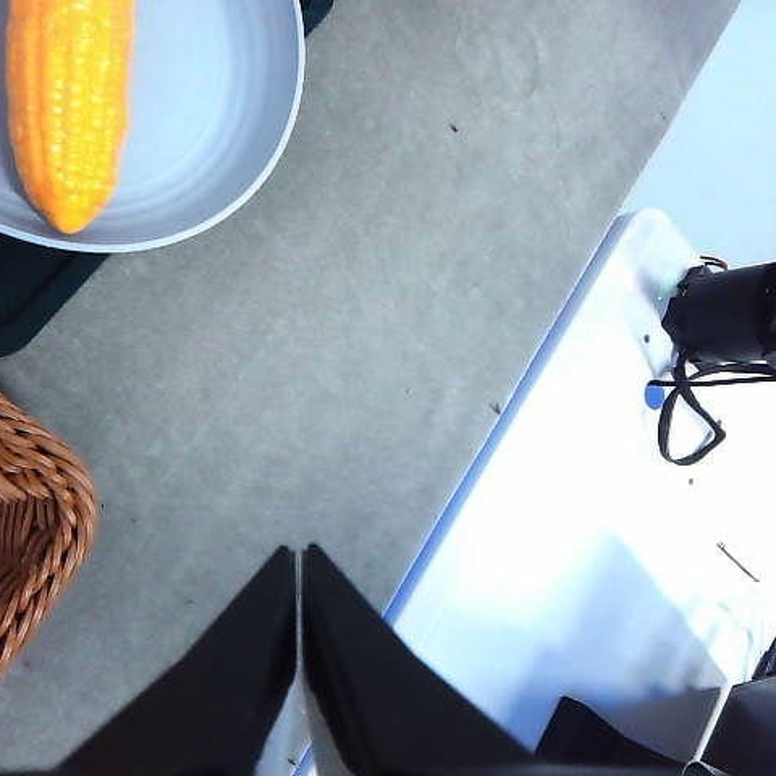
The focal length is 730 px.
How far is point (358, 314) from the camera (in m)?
0.389
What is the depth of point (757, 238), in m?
0.550
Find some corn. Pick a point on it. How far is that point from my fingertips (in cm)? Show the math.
Where the fingertips would meet: at (305, 565), depth ≈ 12.3 cm
Corn: at (70, 47), depth ≈ 27.6 cm
Ahead = object depth - fingertip depth = 27.6 - 12.3 = 15.3 cm
Right of the fingertips ≈ -8.7 cm
Down from the fingertips ≈ -15.8 cm
Total distance = √(ahead² + right² + down²) = √(15.3² + (-8.7)² + (-15.8)²) = 23.7 cm
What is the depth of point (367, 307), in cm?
39.3
